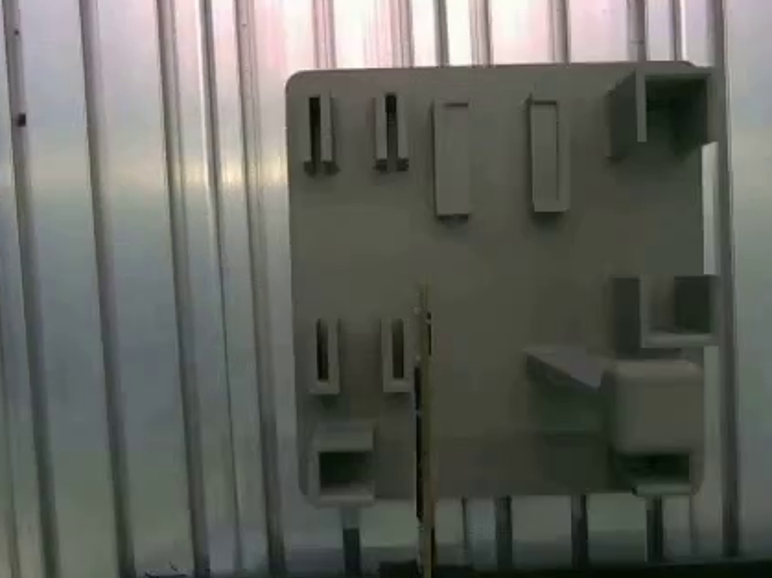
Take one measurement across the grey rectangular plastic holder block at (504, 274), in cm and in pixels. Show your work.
True span: about 21.5 cm
Opposite edges: (499, 67), (510, 494)
Span in pixels = sqrt((510 - 499)^2 + (494 - 67)^2) = 427 px
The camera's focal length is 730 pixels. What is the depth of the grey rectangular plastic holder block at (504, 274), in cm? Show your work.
Depth = focal length * true span / span in pixels = 730 * 21.5 / 427 = 36.8 cm
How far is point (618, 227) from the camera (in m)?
0.364
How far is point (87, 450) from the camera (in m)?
0.379
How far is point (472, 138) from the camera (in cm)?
36.3
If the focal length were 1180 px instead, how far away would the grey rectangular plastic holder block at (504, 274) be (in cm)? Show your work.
Depth = focal length * true span / span in pixels = 1180 * 21.5 / 427 = 59.4 cm
